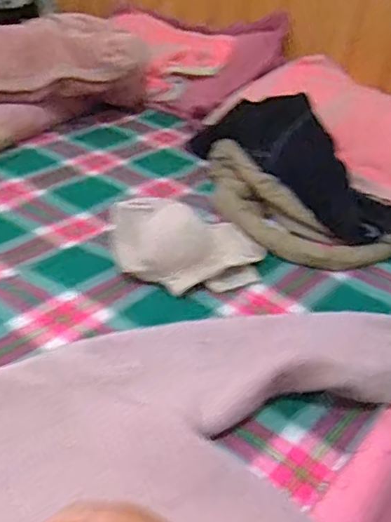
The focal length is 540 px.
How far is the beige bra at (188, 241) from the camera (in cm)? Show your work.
Edges: (109, 217), (259, 280)
True size ~ 24.6 cm
Size in pixels = sqrt((259 - 109)**2 + (280 - 217)**2) = 163 px
Distance from the camera = focal length * true size / size in pixels = 540 * 24.6 / 163 = 81.5 cm
